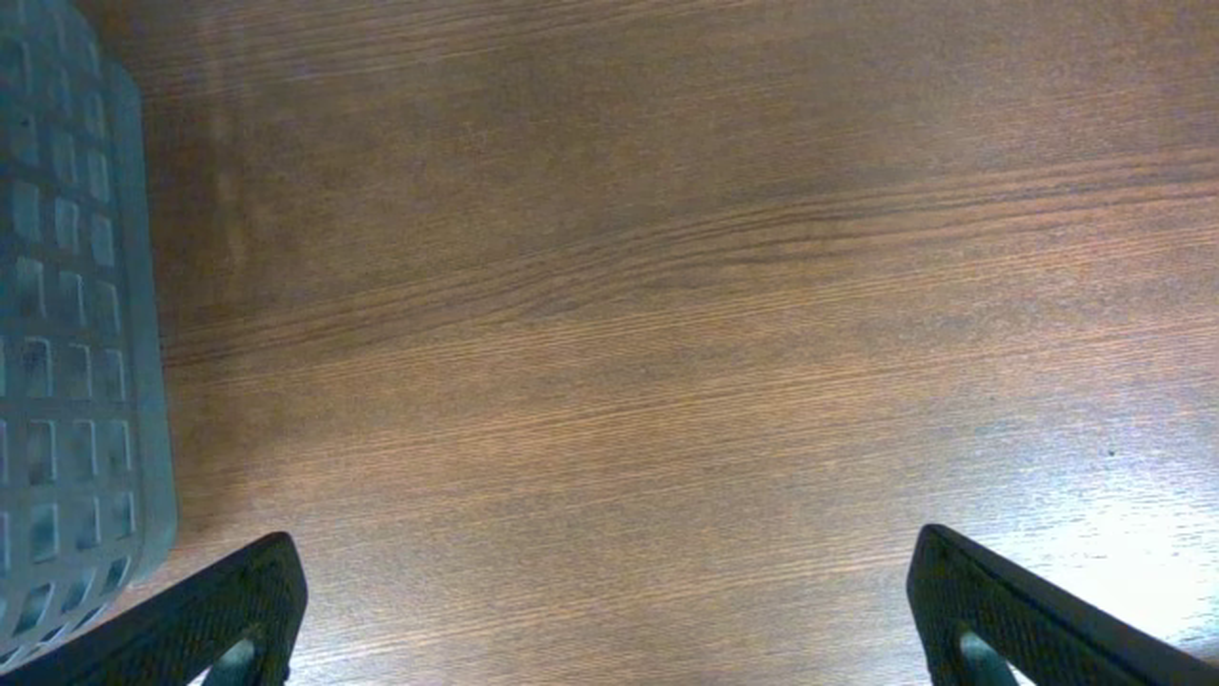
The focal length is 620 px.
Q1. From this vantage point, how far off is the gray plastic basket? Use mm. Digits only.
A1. 286

